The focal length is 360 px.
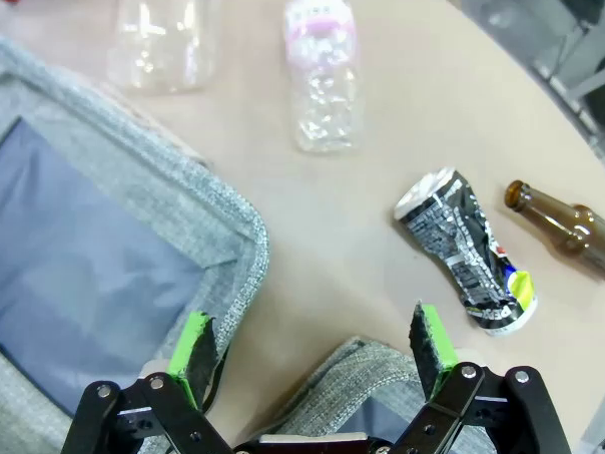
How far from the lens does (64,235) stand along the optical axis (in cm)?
23.1

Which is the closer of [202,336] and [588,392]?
[202,336]

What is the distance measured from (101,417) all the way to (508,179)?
347mm

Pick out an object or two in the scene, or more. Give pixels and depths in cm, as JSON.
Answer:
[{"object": "dented dark can", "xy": [467, 249], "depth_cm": 23.4}]

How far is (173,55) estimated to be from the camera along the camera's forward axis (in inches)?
10.54

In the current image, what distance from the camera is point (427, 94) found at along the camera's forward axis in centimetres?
29.7

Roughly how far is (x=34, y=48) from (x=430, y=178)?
0.376m

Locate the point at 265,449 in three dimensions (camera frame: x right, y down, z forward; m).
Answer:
(-0.009, 0.054, 0.077)

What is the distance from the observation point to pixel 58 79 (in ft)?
0.565

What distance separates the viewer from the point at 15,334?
0.691ft

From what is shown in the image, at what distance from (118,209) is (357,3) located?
0.913 feet

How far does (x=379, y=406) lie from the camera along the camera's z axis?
0.833 ft

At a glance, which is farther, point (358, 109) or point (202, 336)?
point (358, 109)

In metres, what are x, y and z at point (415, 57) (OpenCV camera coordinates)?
(0.104, -0.157, 0.300)

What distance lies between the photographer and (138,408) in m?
0.090

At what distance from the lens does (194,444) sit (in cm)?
7.4

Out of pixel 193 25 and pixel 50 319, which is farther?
pixel 193 25

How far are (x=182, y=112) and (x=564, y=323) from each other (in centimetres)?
41.3
